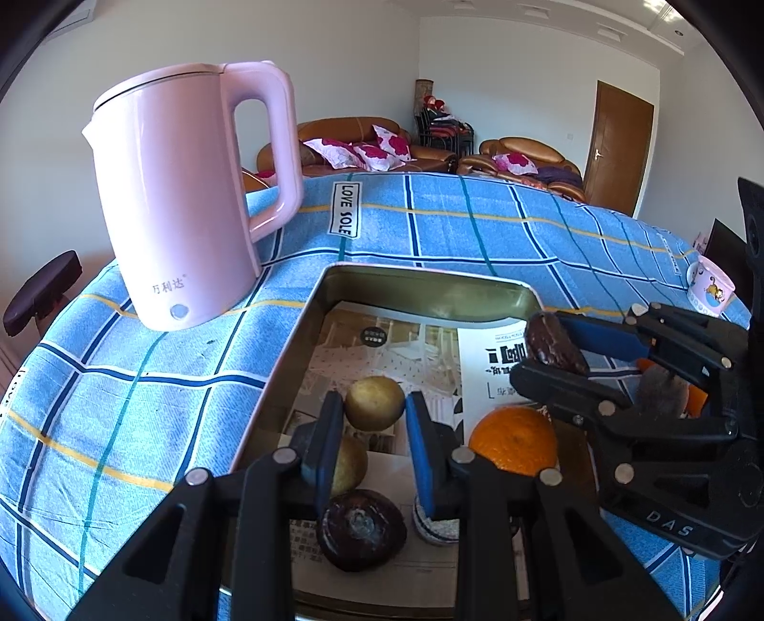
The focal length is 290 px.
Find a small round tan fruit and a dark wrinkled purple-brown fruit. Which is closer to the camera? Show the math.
Small round tan fruit: pixel (375, 400), depth ≈ 11.5 cm
Dark wrinkled purple-brown fruit: pixel (362, 529), depth ≈ 9.5 cm
Depths: 9.5 < 11.5
Closer: dark wrinkled purple-brown fruit
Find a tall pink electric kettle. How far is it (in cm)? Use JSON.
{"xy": [160, 134], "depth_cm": 12.8}
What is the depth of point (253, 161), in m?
1.990
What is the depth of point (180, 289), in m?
0.195
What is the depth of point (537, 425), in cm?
11.5
